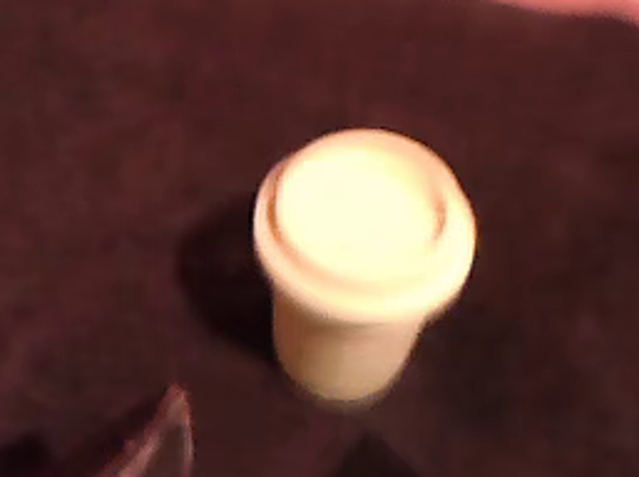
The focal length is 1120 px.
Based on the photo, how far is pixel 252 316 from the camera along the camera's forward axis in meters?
0.21

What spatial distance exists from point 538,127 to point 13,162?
0.367ft

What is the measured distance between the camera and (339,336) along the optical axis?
182mm

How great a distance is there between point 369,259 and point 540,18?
12.8 centimetres

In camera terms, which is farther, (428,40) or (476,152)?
(428,40)

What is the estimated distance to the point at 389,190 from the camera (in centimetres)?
18.4

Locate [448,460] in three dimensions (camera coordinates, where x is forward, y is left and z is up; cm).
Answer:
(19.3, -2.2, -3.8)

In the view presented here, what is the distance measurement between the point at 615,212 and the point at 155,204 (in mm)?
93

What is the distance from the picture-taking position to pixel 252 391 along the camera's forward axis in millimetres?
201

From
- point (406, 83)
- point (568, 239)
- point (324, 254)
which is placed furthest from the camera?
point (406, 83)

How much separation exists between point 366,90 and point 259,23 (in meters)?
0.03

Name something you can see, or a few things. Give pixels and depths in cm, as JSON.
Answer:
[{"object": "cream-white capsule", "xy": [361, 259], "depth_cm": 17.4}]

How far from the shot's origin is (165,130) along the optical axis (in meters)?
0.24

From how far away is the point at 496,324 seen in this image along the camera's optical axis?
0.690ft

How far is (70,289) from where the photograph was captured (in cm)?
21.1

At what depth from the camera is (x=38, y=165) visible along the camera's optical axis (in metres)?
0.23

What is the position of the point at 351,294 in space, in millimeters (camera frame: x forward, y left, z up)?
(173, -5, -9)
